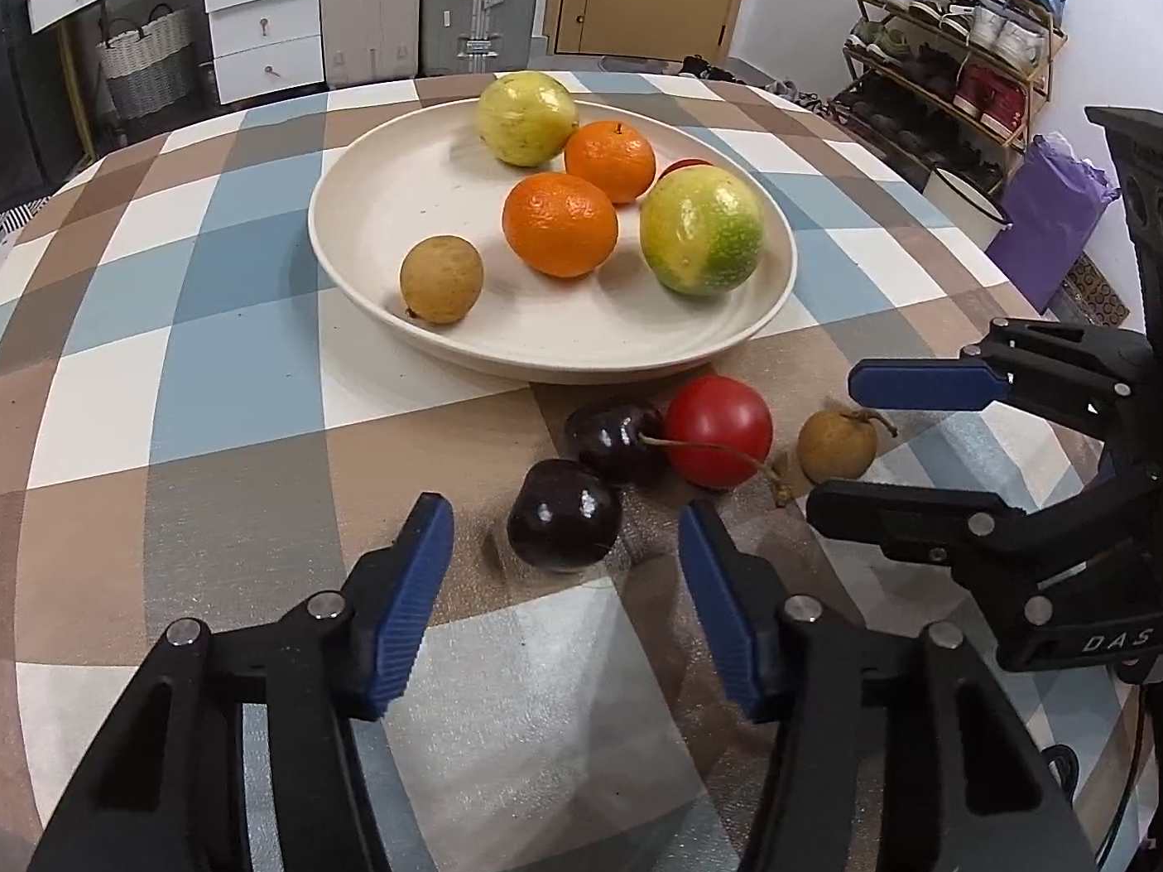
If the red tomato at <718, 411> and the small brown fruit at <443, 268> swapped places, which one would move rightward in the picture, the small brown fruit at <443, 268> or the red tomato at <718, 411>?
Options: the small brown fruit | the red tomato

the small brown fruit

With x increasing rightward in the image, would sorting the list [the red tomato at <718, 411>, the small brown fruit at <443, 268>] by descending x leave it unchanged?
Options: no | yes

yes

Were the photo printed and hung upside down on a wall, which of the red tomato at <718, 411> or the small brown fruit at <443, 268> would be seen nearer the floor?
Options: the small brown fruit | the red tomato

the small brown fruit

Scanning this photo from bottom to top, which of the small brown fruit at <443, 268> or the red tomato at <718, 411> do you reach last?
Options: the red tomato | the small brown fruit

the small brown fruit

